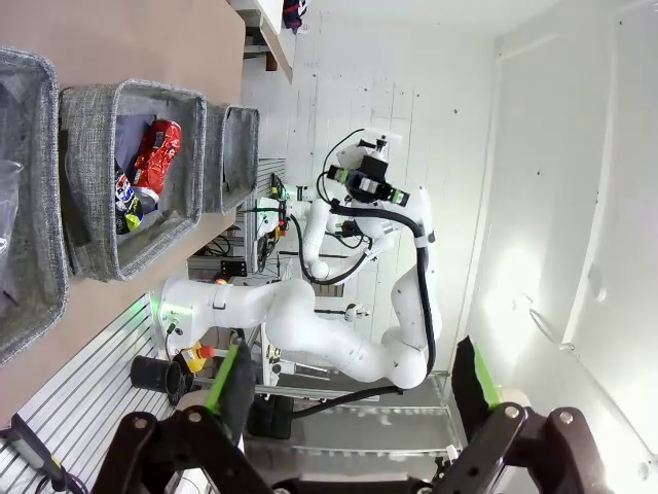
Need to know if the surface at x=431, y=146 is further from the camera than the surface at x=441, y=375. Return a boolean.

false

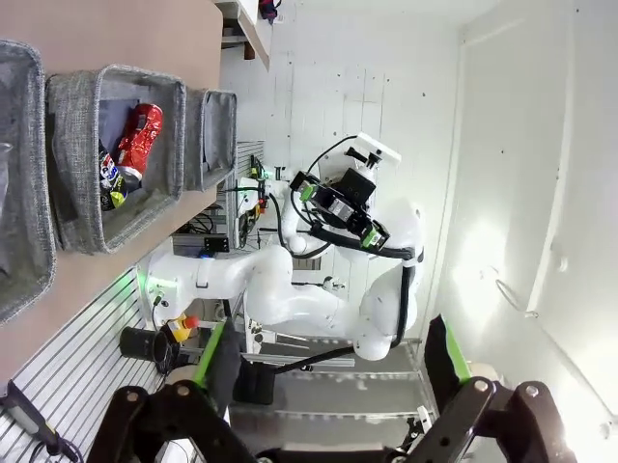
Need to know if the surface at x=338, y=132 is further from the camera than the surface at x=134, y=224. Return a boolean.

true

